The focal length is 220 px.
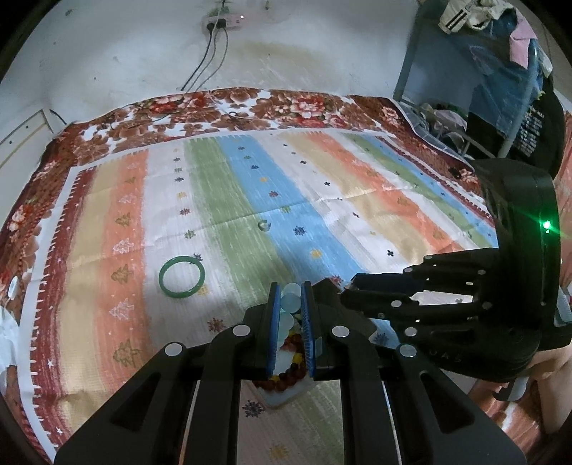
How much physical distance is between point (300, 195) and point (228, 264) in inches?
9.16

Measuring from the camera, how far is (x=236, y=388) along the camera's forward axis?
0.05 m

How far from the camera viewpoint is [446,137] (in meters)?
1.04

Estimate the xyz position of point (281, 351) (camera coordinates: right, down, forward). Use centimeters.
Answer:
(-1.0, 14.2, 24.3)

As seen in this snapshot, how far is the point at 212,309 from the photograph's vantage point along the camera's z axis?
0.27m

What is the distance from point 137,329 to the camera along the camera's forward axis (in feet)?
0.71

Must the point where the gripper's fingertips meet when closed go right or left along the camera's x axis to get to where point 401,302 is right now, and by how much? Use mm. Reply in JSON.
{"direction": "right", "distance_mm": 73}

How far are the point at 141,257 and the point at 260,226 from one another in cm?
22.1

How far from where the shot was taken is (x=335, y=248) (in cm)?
38.5

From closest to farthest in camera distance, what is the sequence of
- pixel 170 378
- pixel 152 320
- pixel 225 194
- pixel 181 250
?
pixel 170 378
pixel 152 320
pixel 181 250
pixel 225 194

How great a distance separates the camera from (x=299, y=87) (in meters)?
1.00

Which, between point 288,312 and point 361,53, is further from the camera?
point 361,53

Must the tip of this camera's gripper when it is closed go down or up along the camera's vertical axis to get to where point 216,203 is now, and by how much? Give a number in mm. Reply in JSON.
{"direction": "up", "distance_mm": 101}

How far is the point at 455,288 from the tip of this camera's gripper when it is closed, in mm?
129

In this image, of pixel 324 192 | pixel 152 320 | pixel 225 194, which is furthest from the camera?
pixel 324 192

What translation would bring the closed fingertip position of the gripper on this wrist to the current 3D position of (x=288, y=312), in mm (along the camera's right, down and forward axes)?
(-1, 14, 4)

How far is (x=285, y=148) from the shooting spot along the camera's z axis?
25.18 inches

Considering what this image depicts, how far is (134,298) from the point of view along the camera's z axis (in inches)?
9.81

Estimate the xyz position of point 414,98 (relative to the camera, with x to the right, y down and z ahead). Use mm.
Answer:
(931, -1033, 1210)

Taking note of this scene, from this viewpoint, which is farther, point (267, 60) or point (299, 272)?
point (267, 60)

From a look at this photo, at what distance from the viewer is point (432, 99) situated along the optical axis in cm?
124.8

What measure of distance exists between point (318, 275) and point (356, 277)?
0.544 feet

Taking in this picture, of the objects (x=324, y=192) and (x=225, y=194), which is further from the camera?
(x=324, y=192)

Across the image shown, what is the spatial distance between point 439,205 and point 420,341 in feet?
2.12

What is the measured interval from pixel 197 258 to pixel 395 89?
164.0 centimetres

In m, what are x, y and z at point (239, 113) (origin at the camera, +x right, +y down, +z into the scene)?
(-0.214, -0.517, 0.807)

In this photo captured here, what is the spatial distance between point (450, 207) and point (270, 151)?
60.1 centimetres
